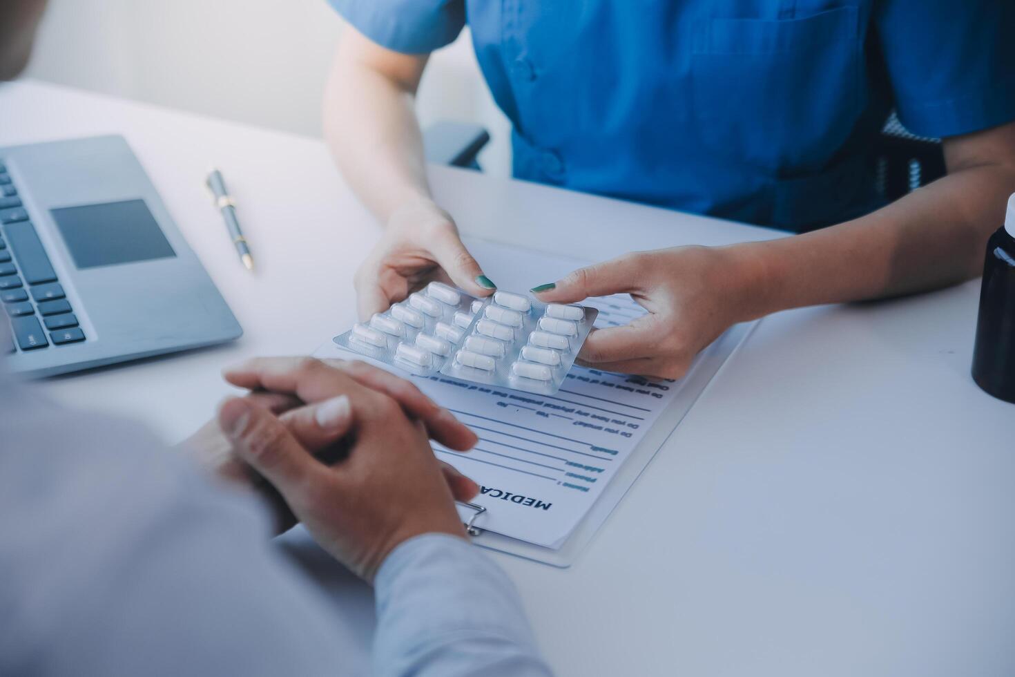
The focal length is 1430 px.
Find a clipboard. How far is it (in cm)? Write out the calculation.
Pixel: (624, 472)
Opposite edges: (515, 555), (760, 322)
Size in pixels = √((760 − 515)² + (555 − 322)²) = 338 px
True size ≈ 19.0 cm
Depth = focal length × true size / size in pixels = 1430 × 19.0 / 338 = 80.4 cm
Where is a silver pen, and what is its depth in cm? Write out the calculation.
Pixel: (229, 216)
Opposite edges: (211, 170), (250, 269)
Size in pixels = √((250 − 211)² + (269 − 170)²) = 106 px
True size ≈ 7.8 cm
Depth = focal length × true size / size in pixels = 1430 × 7.8 / 106 = 105.2 cm
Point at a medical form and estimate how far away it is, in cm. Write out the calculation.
Pixel: (544, 428)
Opposite edges: (544, 255), (544, 544)
Size in pixels = 544 − 255 = 289 px
True size ≈ 16.7 cm
Depth = focal length × true size / size in pixels = 1430 × 16.7 / 289 = 82.6 cm
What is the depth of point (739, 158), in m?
1.095
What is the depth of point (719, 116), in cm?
106.4
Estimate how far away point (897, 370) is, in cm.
88.3
